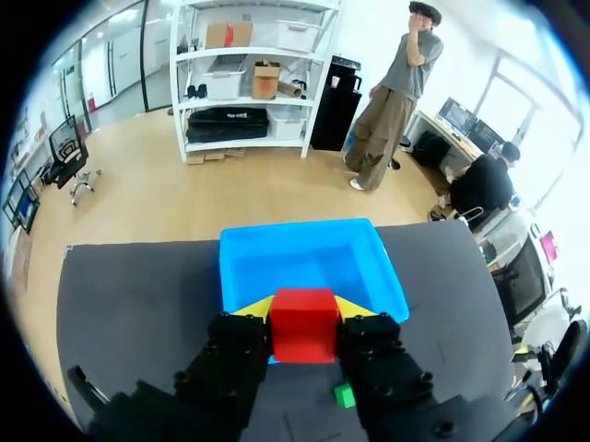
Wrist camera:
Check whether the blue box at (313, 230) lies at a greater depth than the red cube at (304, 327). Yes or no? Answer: yes
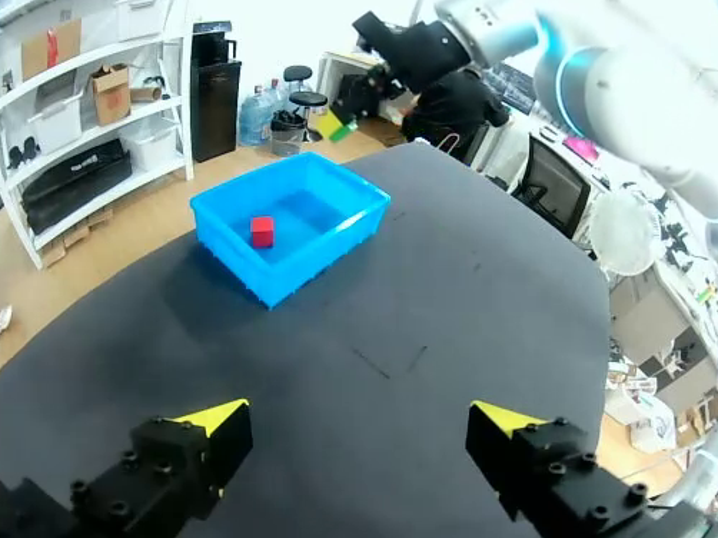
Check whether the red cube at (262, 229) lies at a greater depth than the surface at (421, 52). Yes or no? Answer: yes
